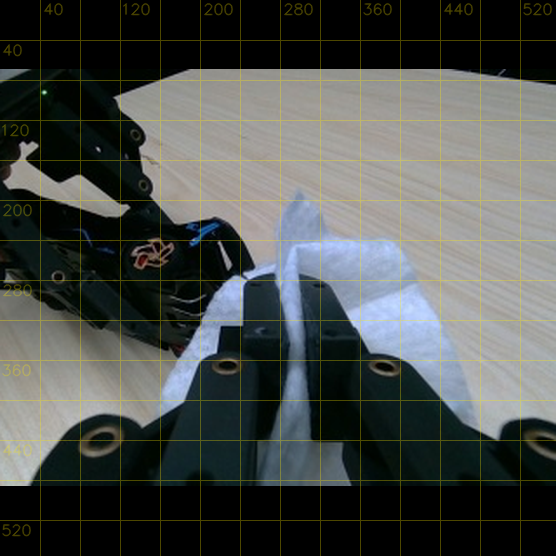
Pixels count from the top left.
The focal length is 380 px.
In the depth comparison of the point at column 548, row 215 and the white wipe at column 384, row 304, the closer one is the white wipe at column 384, row 304.
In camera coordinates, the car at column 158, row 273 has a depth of 6 inches.
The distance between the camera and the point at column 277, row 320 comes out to 3 inches.
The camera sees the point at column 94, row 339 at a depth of 7 inches.
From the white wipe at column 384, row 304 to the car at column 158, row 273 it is 3 inches.
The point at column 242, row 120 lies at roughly 15 inches from the camera.
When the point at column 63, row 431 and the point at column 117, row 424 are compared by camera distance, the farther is the point at column 63, row 431.
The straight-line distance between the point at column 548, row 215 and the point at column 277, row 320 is 9 inches.
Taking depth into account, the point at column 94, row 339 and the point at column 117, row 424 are 6 inches apart.
